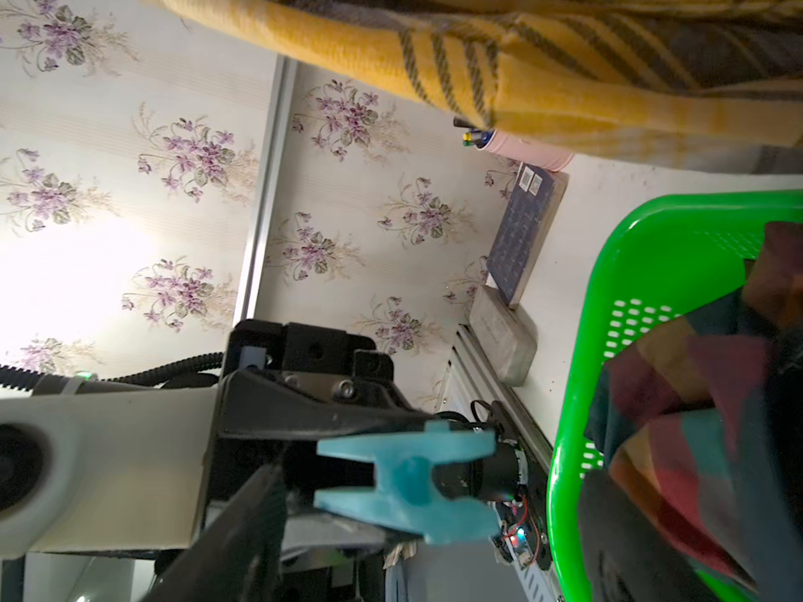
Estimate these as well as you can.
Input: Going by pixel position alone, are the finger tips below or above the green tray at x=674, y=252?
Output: Below.
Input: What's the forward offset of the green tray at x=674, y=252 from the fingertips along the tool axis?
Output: 0.212 m.
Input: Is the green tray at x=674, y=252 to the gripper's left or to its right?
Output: Right.
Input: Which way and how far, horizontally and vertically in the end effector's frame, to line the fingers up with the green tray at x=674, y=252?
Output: 0.174 m to the right and 0.051 m down.
